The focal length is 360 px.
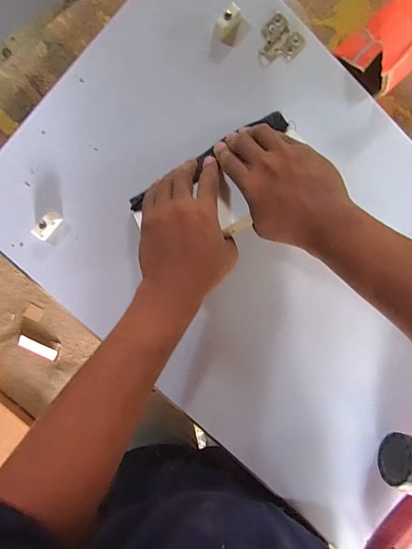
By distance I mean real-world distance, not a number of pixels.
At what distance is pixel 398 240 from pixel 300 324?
0.692 feet

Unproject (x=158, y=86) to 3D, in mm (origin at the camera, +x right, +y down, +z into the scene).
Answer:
(-60, -235, 445)

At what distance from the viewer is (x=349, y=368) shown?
0.49m

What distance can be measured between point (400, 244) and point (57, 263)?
39.8cm

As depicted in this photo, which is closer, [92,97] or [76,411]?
[76,411]

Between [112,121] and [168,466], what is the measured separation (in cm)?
49.3

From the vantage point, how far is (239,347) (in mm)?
505

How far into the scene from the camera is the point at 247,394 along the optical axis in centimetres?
51.4

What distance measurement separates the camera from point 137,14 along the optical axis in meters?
0.42

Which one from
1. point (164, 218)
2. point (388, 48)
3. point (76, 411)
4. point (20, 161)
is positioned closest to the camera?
point (76, 411)

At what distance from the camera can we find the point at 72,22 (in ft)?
1.45

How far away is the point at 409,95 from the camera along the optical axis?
0.48m

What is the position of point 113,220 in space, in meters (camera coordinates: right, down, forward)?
(-0.125, -0.072, 0.479)

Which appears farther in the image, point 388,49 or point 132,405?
point 388,49

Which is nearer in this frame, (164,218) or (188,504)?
(164,218)

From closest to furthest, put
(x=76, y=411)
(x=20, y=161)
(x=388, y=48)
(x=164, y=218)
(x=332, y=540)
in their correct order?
(x=76, y=411) < (x=164, y=218) < (x=388, y=48) < (x=20, y=161) < (x=332, y=540)

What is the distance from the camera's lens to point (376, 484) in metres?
0.52

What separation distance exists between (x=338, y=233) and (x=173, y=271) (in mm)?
159

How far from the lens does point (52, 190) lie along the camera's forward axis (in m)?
0.45

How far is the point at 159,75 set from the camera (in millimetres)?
441

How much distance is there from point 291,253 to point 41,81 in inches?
15.38

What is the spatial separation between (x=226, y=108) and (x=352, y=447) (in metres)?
0.50

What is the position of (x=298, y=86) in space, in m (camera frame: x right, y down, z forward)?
(0.116, -0.237, 0.450)
